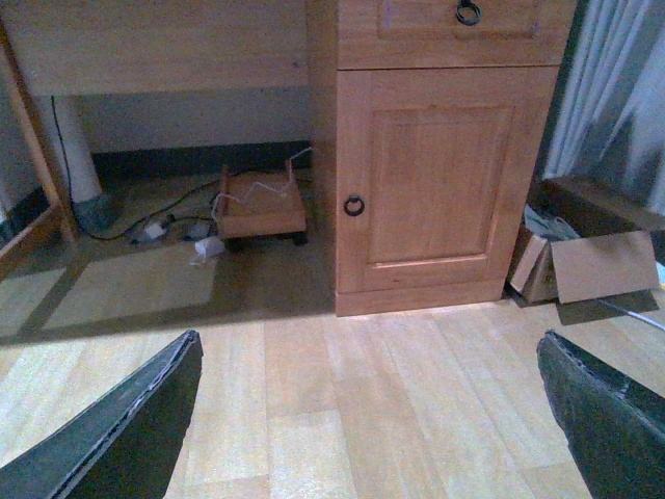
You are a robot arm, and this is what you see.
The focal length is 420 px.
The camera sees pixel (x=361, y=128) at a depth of 76 centimeters.
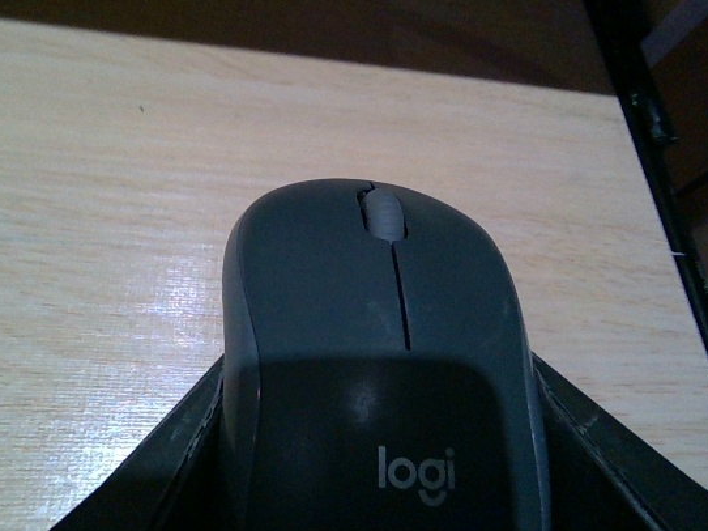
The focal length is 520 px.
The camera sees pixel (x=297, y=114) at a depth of 15 centimeters.
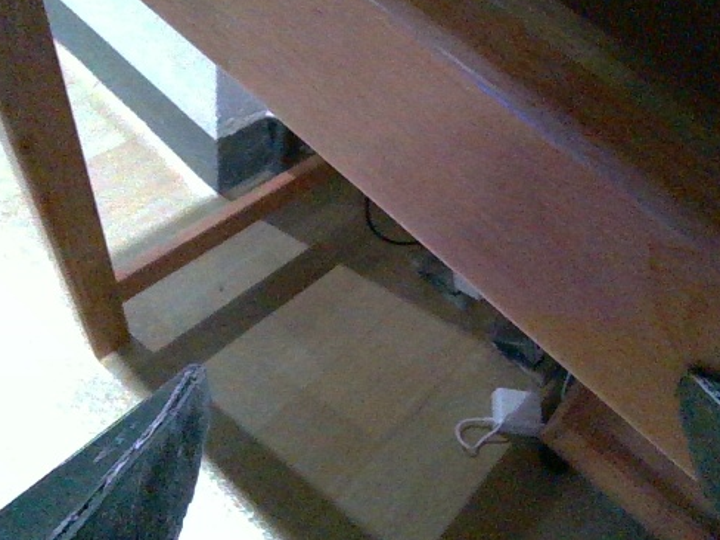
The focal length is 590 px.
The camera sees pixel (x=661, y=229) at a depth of 9 centimeters.
